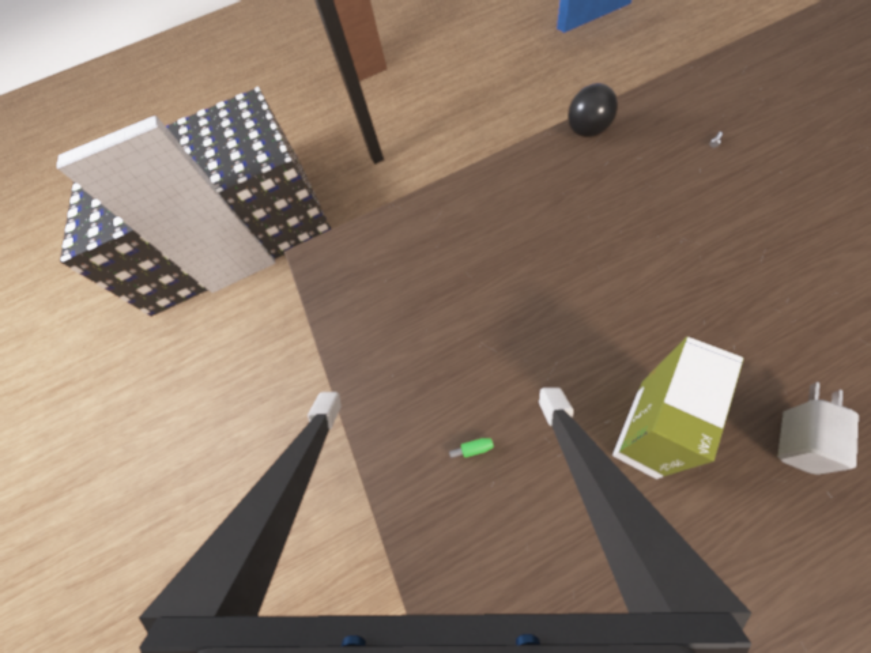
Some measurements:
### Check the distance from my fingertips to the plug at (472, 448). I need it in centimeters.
13.1cm

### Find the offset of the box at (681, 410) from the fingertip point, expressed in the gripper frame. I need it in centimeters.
Right 13.8cm, down 2.6cm, forward 2.8cm

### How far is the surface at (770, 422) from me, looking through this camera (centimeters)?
26.1cm

